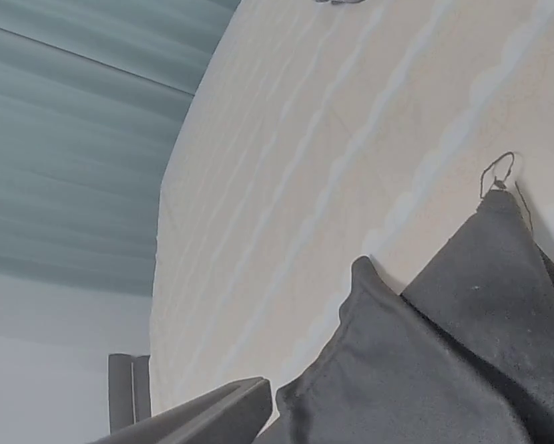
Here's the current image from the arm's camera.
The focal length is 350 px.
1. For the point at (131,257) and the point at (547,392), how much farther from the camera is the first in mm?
2207mm
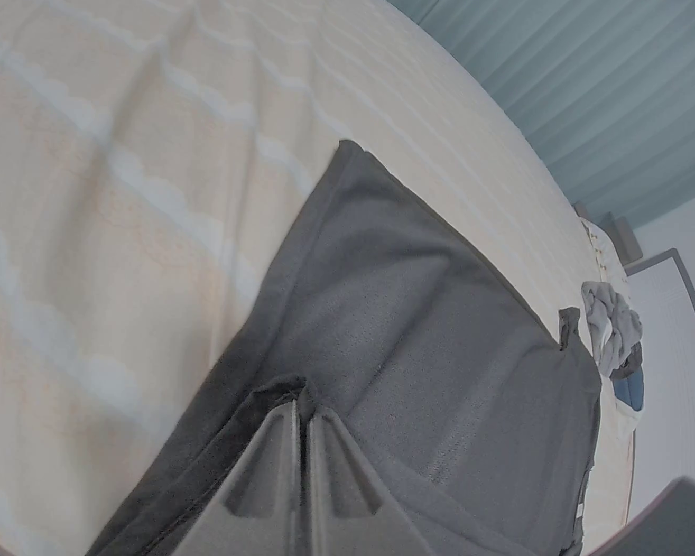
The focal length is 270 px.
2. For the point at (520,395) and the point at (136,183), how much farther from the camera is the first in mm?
121mm
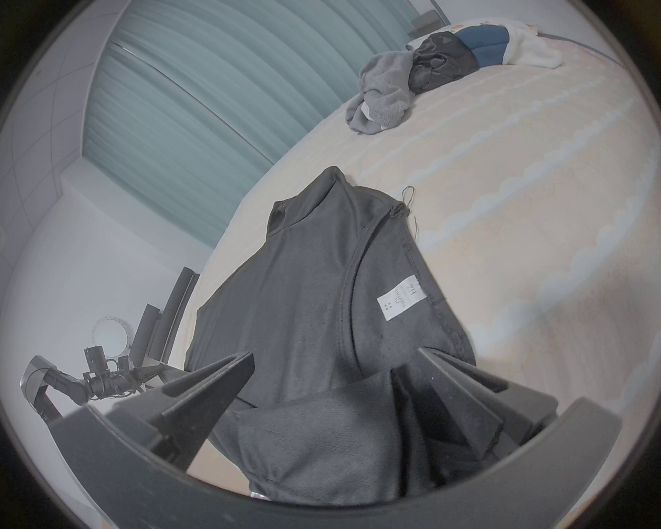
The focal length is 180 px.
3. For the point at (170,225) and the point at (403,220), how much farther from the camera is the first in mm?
1689mm
